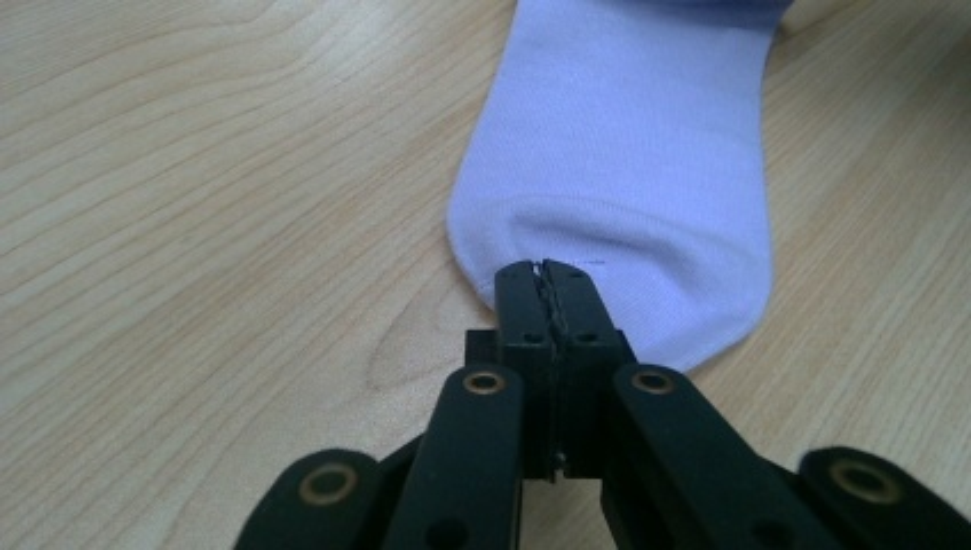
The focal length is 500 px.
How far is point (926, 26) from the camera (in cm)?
17.7
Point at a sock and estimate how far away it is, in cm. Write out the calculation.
Position in the image: (612, 184)
Edge pixels: (461, 169), (763, 186)
Apparent size = √((763 − 461)² + (186 − 169)²) = 302 px
Physical size ≈ 8.4 cm
Depth = focal length × physical size / apparent size = 500 × 8.4 / 302 = 13.9 cm
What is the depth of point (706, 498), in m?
0.05
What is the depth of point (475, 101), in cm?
14.7
